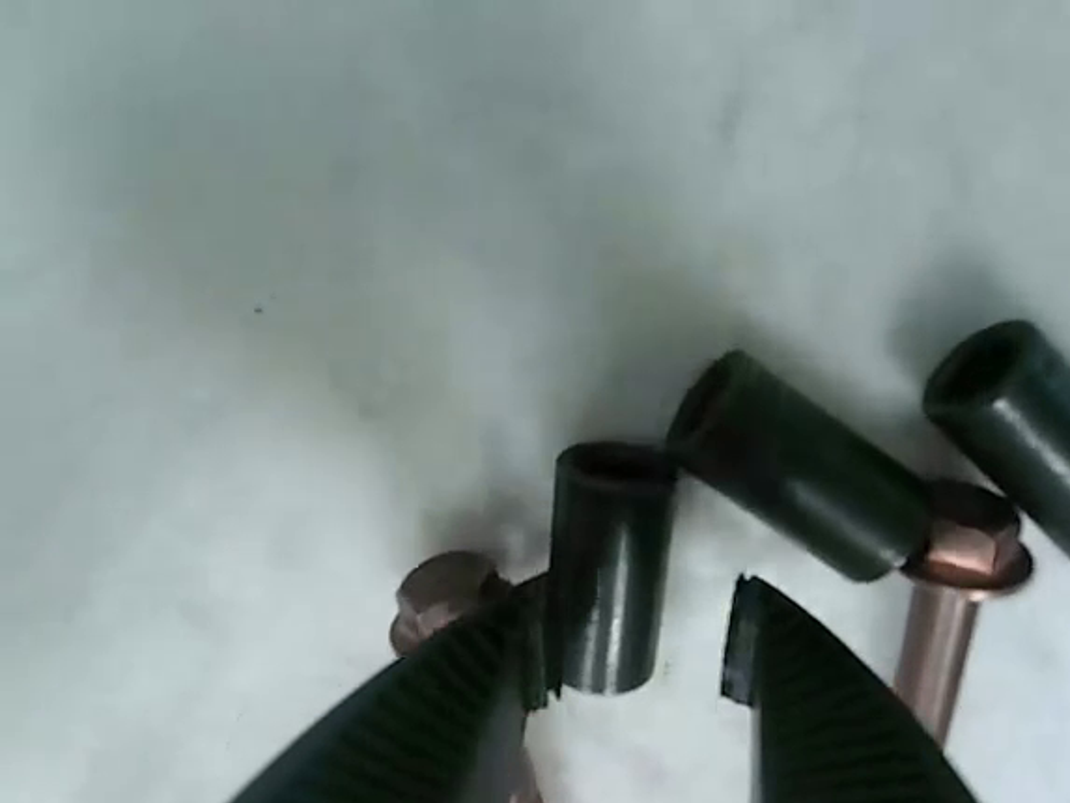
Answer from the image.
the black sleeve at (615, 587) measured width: 2 cm
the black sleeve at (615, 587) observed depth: 13 cm
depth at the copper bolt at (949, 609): 14 cm
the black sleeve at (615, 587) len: 4 cm
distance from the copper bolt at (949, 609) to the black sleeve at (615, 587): 6 cm
